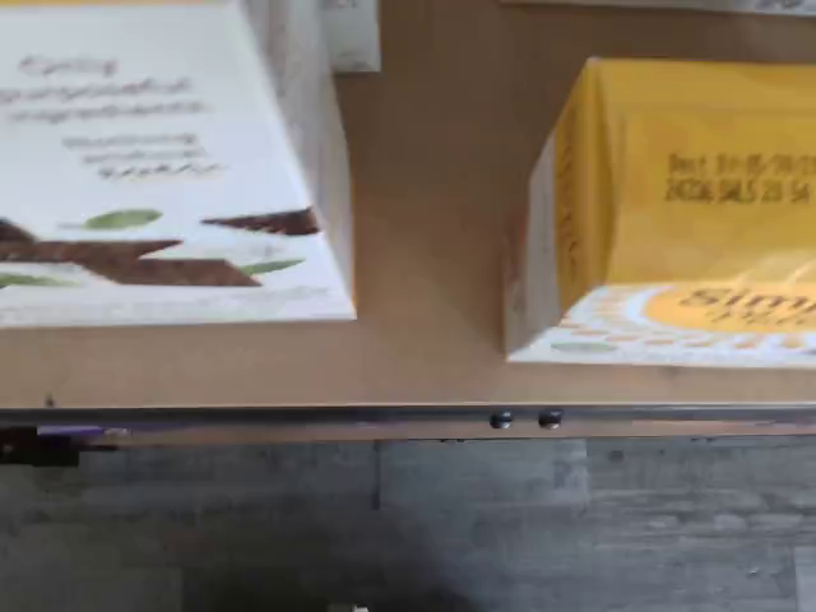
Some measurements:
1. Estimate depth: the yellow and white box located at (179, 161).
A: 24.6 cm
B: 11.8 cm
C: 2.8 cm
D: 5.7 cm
B
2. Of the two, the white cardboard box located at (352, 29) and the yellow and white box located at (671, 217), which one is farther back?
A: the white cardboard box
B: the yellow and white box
A
